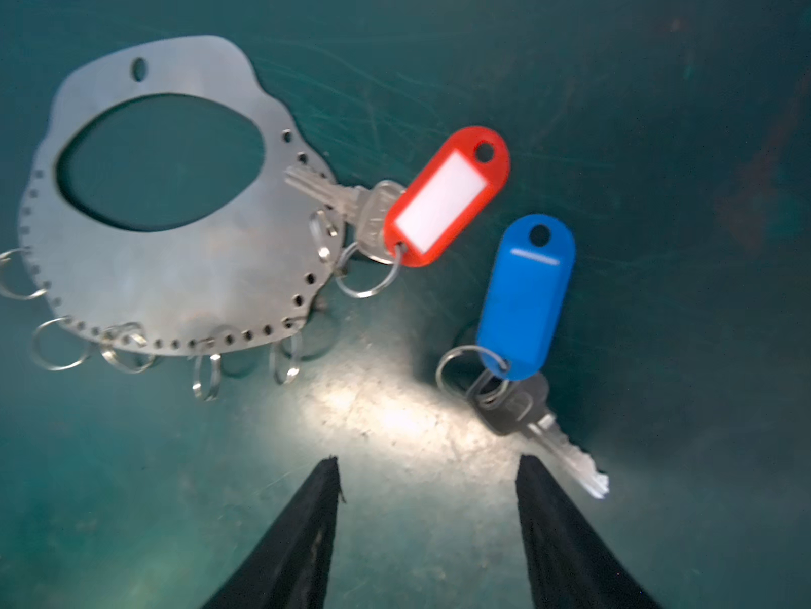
In the displayed image, does the red-tagged key @ column 447, row 198 lie down or up relative to the blue-tagged key @ column 526, row 295?
up

Toward which side edge of the image should the blue-tagged key @ column 526, row 295 be moved to line up with the gripper?
left

